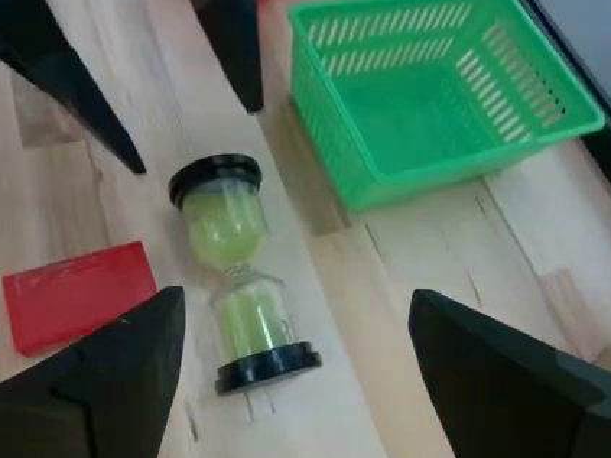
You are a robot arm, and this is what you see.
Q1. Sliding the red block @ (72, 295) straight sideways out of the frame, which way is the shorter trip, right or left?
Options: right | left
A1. left

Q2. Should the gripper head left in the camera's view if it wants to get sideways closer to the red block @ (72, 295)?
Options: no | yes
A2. yes

